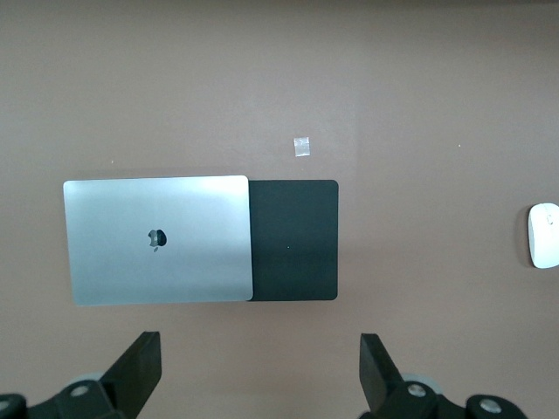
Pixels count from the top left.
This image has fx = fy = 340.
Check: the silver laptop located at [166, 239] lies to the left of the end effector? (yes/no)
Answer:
yes
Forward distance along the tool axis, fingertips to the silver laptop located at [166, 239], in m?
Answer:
about 0.393m
